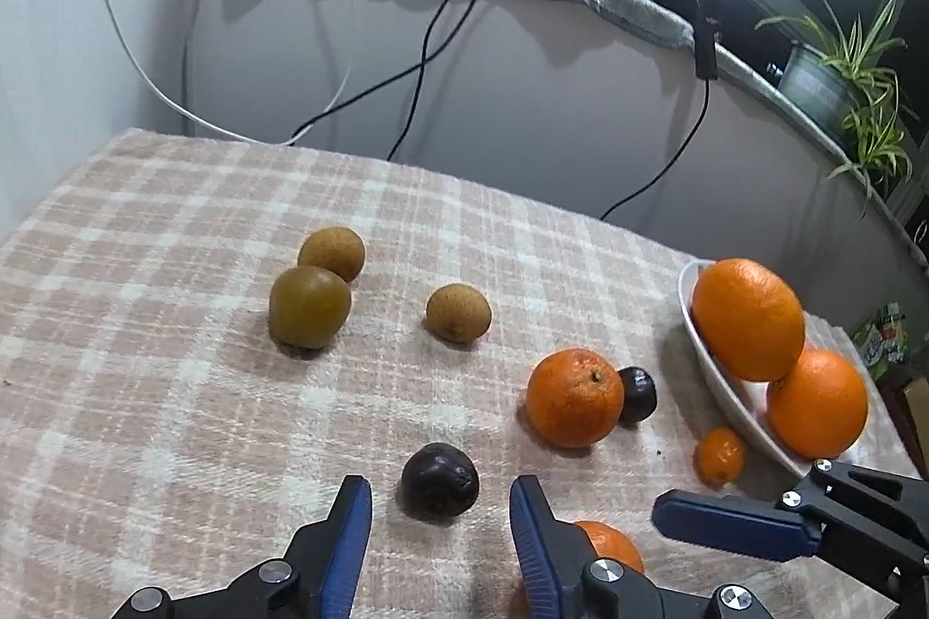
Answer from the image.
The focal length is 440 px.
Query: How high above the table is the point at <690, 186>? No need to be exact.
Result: The point at <690, 186> is 22mm above the table.
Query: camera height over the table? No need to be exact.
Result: The camera is 134mm above the table.
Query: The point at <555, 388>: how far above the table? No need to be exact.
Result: Measured up from the table, the point at <555, 388> is at 24mm.
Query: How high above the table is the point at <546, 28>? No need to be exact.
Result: Relative to the table, the height of the point at <546, 28> is 119mm.
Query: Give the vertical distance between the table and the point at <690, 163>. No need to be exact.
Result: Relative to the table, the height of the point at <690, 163> is 48mm.
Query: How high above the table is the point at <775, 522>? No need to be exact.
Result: The point at <775, 522> is 60mm above the table.
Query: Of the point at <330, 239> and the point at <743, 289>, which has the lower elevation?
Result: Of the point at <330, 239> and the point at <743, 289>, the point at <330, 239> is lower.
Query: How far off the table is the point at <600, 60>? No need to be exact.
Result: The point at <600, 60> is 110mm above the table.
